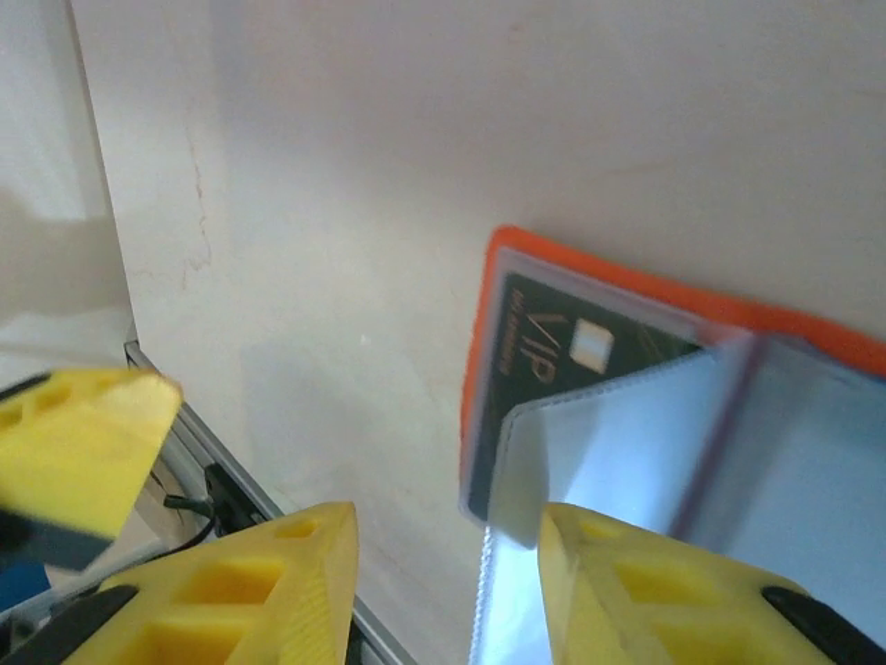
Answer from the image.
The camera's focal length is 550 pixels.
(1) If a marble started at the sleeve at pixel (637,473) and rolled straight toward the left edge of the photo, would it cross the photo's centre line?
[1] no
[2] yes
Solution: [2]
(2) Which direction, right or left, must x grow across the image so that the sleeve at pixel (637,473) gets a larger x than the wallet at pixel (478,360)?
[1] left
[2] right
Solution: [2]
